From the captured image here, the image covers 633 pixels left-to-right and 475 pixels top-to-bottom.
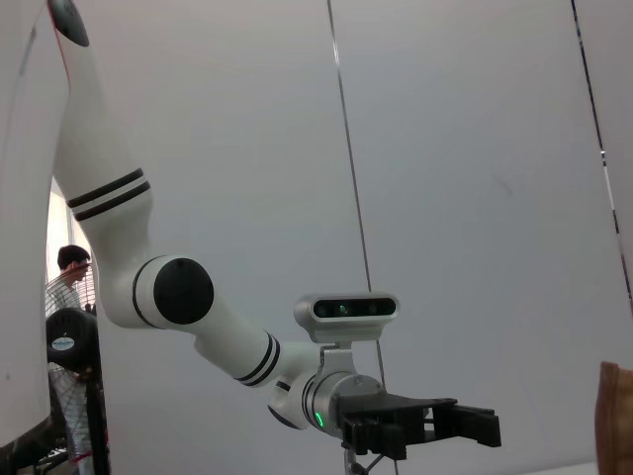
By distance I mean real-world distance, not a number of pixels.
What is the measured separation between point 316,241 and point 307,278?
5.4 cm

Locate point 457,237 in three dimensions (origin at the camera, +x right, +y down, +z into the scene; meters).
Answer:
(0.195, -0.001, 0.870)

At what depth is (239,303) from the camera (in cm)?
82.4

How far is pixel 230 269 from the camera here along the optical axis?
82.7 centimetres

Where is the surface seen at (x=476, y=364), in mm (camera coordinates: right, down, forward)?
(218, 180, 859)

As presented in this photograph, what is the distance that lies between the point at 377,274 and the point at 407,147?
0.623ft

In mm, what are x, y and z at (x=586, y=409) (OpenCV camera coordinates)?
(378, 245, 871)

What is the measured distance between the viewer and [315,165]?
0.85 metres

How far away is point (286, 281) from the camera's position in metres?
0.83

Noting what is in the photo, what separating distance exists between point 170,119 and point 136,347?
1.031 ft

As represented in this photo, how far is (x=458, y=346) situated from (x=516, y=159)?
11.31 inches

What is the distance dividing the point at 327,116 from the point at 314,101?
2.9 centimetres

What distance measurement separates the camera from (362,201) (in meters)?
0.86

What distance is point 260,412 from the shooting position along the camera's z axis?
81.4cm

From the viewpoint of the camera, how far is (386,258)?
2.806 ft

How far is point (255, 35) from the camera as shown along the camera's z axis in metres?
0.85

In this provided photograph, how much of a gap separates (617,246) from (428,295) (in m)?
0.29

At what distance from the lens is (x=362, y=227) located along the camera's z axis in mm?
856
